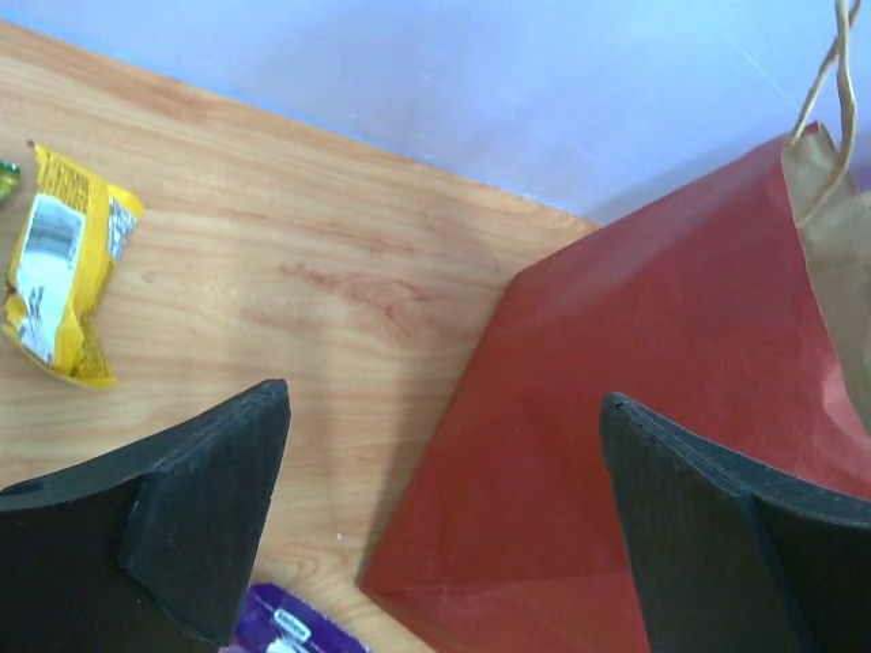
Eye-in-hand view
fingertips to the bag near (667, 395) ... 14 centimetres.
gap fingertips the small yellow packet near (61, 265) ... 20 centimetres.
